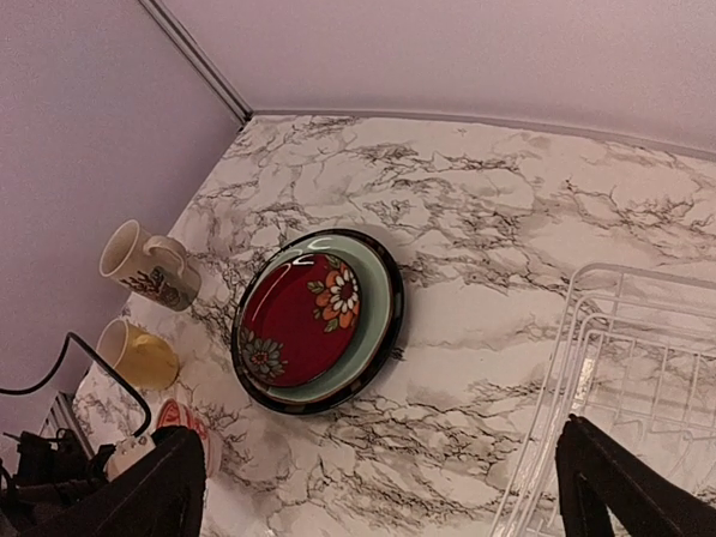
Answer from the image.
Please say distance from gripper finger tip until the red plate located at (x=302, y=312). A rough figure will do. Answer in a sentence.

Measured at the fingertips, my distance to the red plate is 37 centimetres.

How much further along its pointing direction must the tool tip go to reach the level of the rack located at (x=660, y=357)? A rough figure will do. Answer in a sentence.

Along where the gripper points, the separation between its tips and the rack is 16 centimetres.

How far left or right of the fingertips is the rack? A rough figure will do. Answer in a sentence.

Lining my fingers up with the rack takes a sideways move of 25 centimetres right.

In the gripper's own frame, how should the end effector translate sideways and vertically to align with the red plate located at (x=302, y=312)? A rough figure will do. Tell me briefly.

It's 8 centimetres left and 17 centimetres down.

